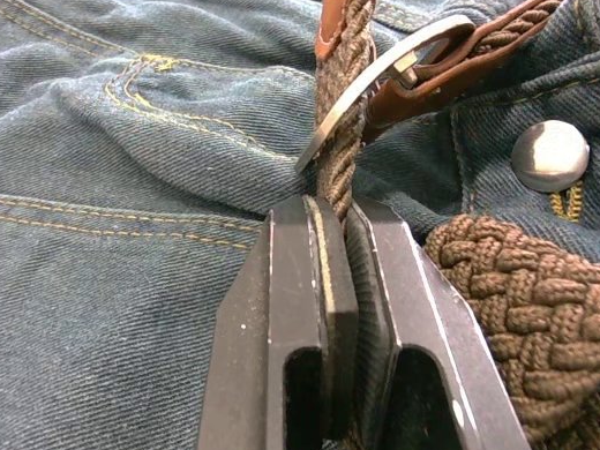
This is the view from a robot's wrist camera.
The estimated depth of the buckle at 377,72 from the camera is nine centimetres.
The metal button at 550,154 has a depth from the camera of ten centimetres.
